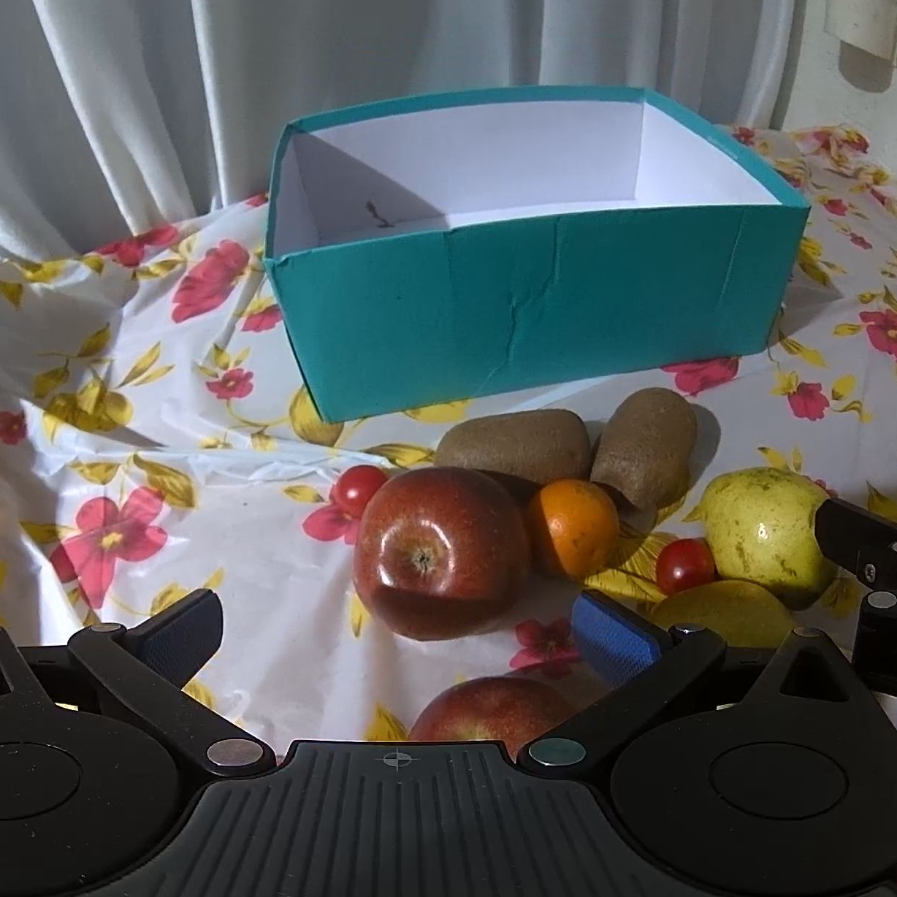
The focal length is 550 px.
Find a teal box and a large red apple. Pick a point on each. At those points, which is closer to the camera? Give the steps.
Teal box: at (460, 245), depth ≈ 21.6 cm
Large red apple: at (440, 554), depth ≈ 18.8 cm
Depths: 18.8 < 21.6
Closer: large red apple
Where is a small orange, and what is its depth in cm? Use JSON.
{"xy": [574, 528], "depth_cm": 20.7}
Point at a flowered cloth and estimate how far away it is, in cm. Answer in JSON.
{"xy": [42, 449], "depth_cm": 29.6}
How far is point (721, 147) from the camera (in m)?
0.269
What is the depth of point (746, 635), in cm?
15.2
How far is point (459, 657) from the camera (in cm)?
21.7
